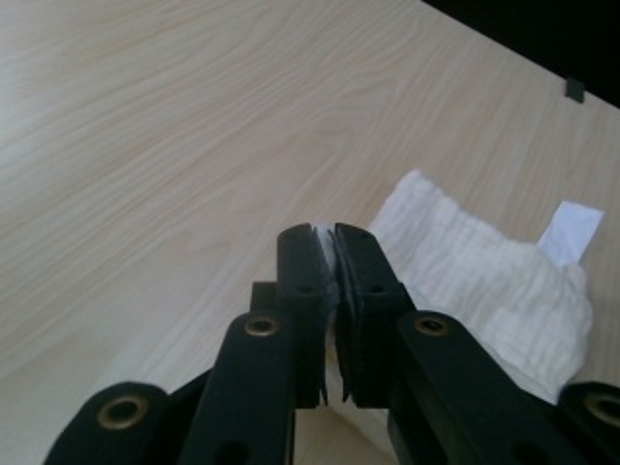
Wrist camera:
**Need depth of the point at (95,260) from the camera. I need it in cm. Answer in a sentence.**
The range from the camera to the point at (95,260) is 20.2 cm.

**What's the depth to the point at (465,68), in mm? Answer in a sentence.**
The point at (465,68) has a depth from the camera of 435 mm.

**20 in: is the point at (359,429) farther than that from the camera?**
No

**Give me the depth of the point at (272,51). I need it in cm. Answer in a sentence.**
The camera sees the point at (272,51) at a depth of 35.4 cm.

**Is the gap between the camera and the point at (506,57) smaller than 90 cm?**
Yes

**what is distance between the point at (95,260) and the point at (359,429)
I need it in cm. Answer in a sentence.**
The point at (359,429) lies at a distance from the point at (95,260) of about 15.0 cm.

